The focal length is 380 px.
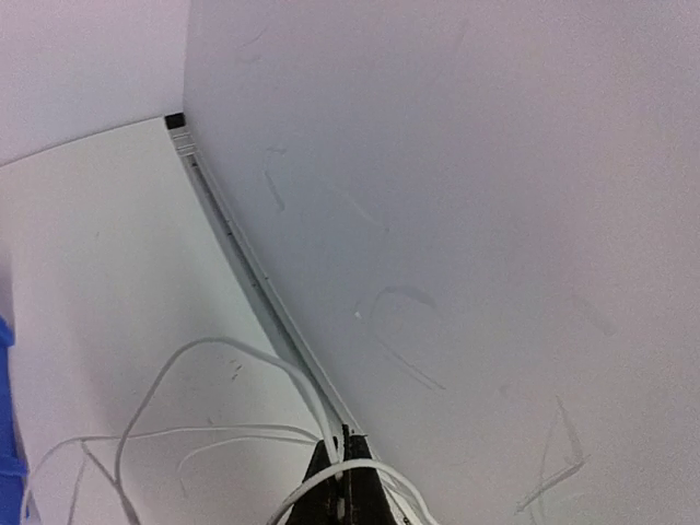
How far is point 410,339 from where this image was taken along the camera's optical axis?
0.26 meters

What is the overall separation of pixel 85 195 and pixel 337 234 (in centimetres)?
35.7

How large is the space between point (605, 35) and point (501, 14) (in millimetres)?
48

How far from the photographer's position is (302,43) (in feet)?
0.81

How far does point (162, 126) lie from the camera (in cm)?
51.1

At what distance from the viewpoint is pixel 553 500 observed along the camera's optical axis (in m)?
0.19

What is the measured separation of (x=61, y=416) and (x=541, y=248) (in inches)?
16.16

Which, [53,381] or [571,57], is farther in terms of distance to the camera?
[53,381]

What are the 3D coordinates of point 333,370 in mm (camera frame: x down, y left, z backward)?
(111, 10, -378)

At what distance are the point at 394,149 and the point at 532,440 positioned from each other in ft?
0.65

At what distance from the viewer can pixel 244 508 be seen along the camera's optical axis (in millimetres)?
284

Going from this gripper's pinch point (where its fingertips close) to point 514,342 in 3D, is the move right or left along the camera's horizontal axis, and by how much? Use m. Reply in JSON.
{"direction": "right", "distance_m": 0.095}

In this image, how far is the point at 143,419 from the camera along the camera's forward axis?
0.30 m

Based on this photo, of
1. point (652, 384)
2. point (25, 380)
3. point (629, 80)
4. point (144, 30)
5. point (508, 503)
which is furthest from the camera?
point (144, 30)

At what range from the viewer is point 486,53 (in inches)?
5.70

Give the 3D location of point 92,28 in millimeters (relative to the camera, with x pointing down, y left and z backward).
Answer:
(-297, 317, -339)

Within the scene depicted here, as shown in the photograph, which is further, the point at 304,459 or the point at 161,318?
the point at 161,318

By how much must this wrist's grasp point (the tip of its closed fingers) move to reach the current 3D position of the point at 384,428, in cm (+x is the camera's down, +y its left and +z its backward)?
(10.4, -4.0, -23.7)

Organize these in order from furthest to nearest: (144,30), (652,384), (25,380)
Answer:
1. (144,30)
2. (25,380)
3. (652,384)

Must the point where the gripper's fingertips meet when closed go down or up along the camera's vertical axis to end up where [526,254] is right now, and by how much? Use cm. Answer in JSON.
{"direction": "up", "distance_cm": 5.6}

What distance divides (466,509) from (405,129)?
0.30 meters

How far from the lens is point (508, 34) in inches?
5.20

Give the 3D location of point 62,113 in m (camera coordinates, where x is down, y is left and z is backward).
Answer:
(-0.214, 0.398, -0.404)

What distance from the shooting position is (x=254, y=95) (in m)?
0.33

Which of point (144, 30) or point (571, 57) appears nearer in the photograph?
point (571, 57)

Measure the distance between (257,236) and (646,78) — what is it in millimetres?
391

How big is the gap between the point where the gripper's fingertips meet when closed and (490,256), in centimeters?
13.2
